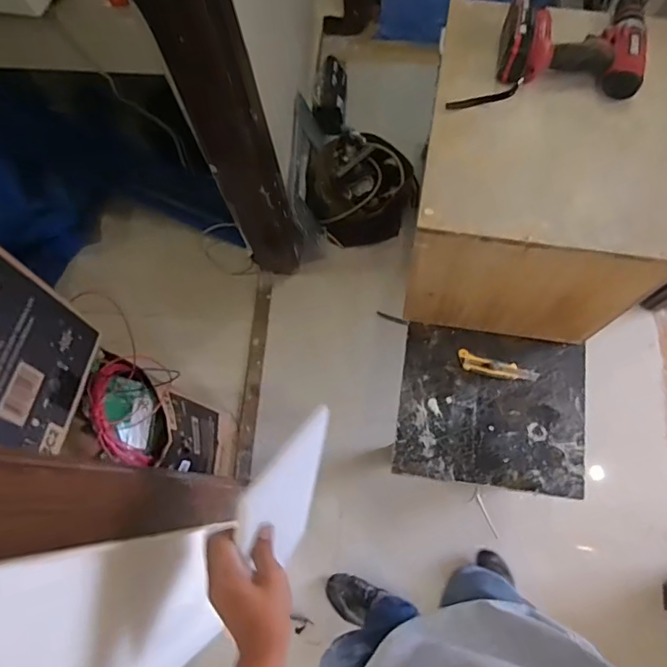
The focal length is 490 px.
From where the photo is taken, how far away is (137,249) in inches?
75.40

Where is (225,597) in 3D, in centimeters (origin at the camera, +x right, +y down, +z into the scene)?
(-11.2, 27.5, 50.4)

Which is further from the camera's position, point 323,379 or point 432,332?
point 323,379

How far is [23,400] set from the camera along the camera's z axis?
728 millimetres

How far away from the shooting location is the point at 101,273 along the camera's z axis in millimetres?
1864

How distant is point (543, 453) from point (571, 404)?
4.99 inches

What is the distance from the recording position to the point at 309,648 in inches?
49.99

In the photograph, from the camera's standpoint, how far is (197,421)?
123.3cm

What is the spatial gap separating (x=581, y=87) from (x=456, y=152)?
0.766 feet

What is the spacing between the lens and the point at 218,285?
206.6 centimetres

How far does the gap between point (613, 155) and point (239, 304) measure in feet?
5.224

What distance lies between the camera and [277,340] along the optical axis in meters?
1.627

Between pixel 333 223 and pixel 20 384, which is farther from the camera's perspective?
pixel 333 223

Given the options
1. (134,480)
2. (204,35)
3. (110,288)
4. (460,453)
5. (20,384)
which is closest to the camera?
(134,480)

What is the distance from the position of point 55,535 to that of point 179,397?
0.663 metres

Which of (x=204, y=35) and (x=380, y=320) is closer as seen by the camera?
(x=204, y=35)

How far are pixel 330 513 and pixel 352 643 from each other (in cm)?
55.9

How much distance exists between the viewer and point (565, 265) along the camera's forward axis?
2.484 feet

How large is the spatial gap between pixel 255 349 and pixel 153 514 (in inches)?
38.91

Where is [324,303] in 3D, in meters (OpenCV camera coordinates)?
(-0.028, -0.097, 1.660)

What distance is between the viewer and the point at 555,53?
0.772 meters

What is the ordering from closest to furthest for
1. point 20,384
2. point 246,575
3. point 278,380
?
point 246,575
point 20,384
point 278,380

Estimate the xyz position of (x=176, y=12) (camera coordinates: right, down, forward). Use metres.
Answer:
(-0.238, -0.490, 0.794)
